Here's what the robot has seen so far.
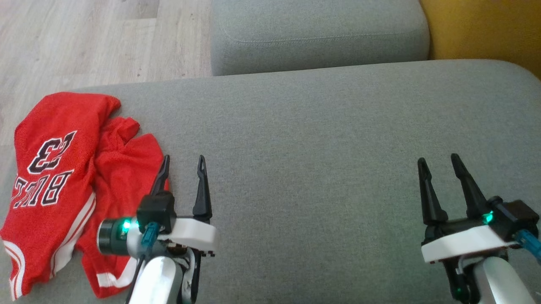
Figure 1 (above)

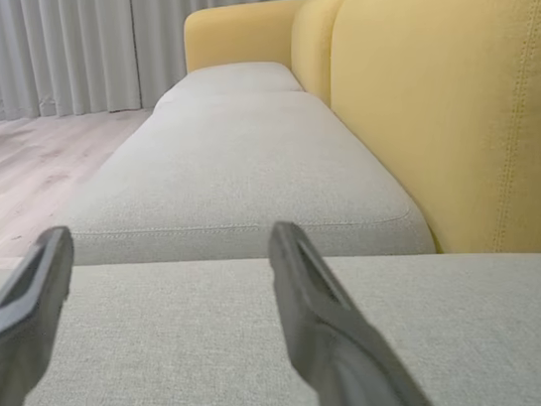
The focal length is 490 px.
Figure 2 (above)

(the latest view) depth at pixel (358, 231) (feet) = 2
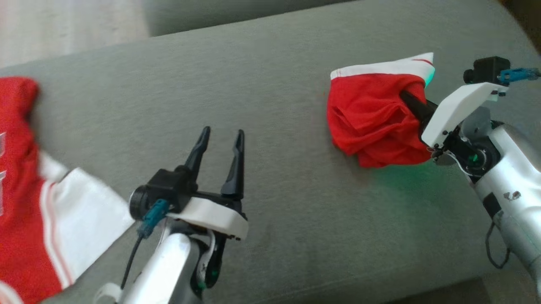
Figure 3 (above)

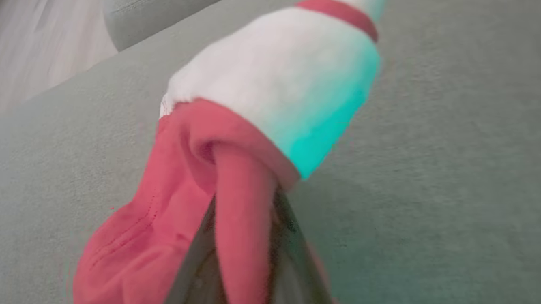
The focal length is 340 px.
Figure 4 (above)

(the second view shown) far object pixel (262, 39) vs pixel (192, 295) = pixel (262, 39)
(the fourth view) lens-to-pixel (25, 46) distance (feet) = 5
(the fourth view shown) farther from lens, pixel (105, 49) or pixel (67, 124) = pixel (105, 49)
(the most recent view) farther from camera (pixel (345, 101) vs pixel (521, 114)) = pixel (521, 114)
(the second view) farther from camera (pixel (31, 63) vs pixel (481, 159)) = pixel (31, 63)
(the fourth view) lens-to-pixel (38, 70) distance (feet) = 5
